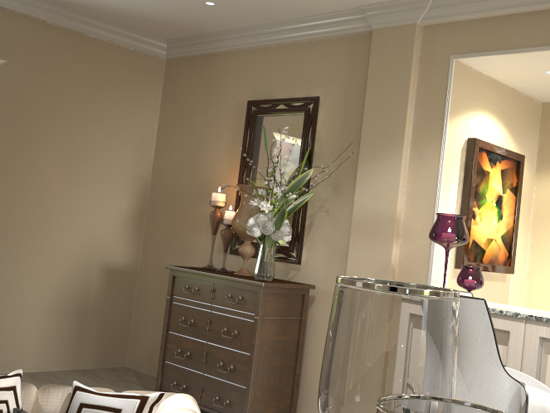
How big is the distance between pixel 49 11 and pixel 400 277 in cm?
279

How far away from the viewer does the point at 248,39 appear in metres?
4.77

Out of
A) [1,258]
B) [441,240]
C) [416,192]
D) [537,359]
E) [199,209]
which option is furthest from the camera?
[199,209]

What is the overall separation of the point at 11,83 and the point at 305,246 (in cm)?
210

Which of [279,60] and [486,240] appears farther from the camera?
[279,60]

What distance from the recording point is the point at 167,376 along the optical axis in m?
4.33

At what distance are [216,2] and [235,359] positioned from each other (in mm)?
2048

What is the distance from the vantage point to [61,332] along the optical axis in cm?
493

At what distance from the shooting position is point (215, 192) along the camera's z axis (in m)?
4.88

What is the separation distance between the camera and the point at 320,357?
4127mm

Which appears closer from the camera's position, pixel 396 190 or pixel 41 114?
pixel 396 190

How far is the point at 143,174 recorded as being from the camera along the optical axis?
5331 mm

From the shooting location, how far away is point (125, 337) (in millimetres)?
5307

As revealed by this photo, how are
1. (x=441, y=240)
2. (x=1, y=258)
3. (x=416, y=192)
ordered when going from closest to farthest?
(x=441, y=240) < (x=416, y=192) < (x=1, y=258)

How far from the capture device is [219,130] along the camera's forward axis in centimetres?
492

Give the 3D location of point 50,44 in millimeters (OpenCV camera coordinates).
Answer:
(-1460, -1053, 4735)

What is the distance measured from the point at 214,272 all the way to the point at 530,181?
1988mm

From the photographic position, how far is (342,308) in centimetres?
137

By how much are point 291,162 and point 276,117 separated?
332mm

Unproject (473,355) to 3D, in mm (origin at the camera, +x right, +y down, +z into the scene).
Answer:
(637, 478, 2376)

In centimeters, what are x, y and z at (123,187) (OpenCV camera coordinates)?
(-108, -13, 521)

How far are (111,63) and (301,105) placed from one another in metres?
1.52

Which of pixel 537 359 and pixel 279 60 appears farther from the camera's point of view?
pixel 279 60
